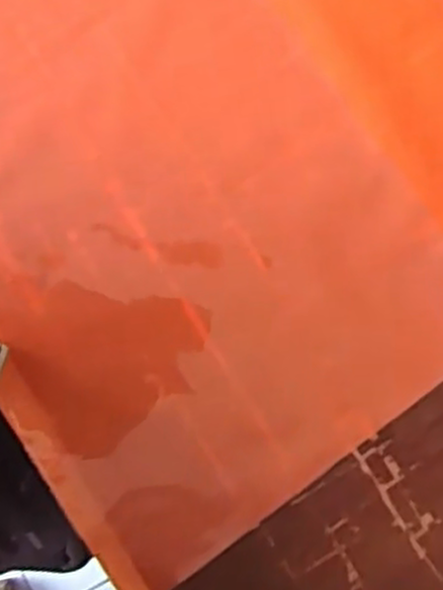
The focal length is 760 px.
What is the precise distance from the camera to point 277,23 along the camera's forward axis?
0.37 metres

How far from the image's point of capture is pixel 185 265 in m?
0.37

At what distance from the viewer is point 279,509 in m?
0.37

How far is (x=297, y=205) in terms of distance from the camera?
1.205 feet

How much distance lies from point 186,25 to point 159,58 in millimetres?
22

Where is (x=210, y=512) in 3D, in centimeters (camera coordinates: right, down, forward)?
(-0.5, 9.7, 36.5)

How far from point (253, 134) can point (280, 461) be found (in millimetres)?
154

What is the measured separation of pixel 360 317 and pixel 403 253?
0.123 ft

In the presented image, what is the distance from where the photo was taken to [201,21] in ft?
1.20

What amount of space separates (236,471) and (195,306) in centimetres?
7.7

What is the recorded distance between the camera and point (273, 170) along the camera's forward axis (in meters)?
0.37

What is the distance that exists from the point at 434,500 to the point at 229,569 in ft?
0.33

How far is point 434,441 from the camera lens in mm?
370

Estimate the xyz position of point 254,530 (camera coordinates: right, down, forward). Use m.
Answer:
(0.015, 0.105, 0.365)

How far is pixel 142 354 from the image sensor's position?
366 mm

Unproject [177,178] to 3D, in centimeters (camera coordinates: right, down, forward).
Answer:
(-2.1, -5.7, 36.3)

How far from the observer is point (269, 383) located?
14.54 inches

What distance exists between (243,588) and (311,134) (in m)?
0.21
